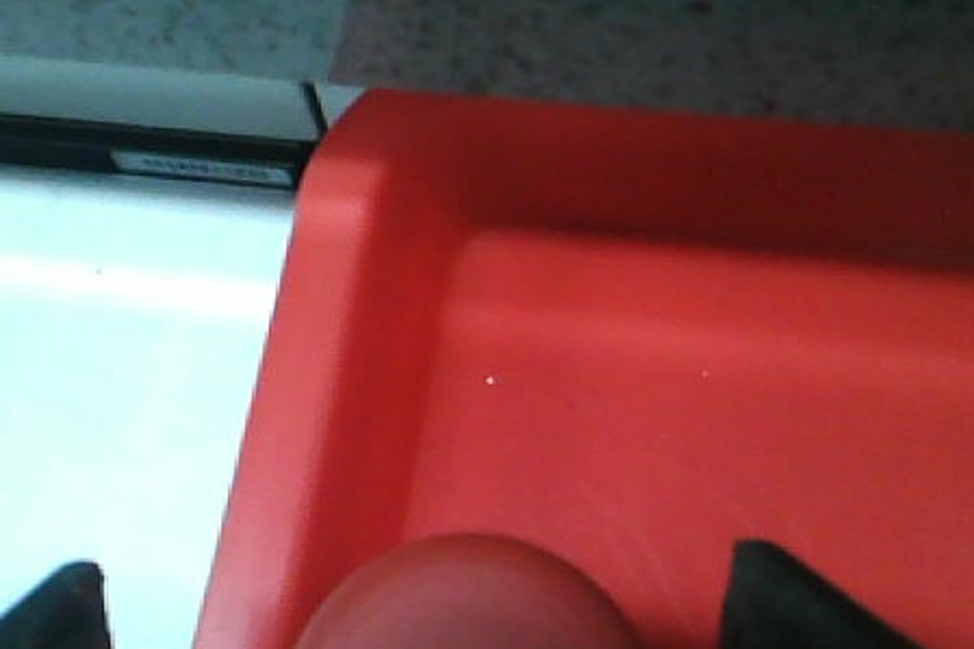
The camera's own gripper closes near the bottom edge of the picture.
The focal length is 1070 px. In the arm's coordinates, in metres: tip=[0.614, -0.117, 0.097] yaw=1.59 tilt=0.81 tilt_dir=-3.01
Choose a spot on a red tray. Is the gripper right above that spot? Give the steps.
Red tray: at (621, 339)
Spot straight below the gripper: (437, 635)
Offset right in the image: about 0.028 m
Offset up in the image: about 0.062 m
Image right, in the arm's axes = (cos(yaw), sin(yaw)) = (cos(1.59), sin(1.59)) = (-0.019, 1.000)
Image up, in the arm's axes = (-sin(yaw), cos(yaw)) = (-1.000, -0.019)
Move = offset right * image right + offset up * image up = 0.028 * (-0.019, 1.000) + 0.062 * (-1.000, -0.019) = (-0.063, 0.027) m
Goal = tip + move = (0.614, -0.117) + (-0.063, 0.027) = (0.551, -0.090) m
Length of the move = sqrt((-0.063)^2 + 0.027^2) = 0.069 m
Lined up (within 0.02 m)? 0.069 >= 0.02, so no
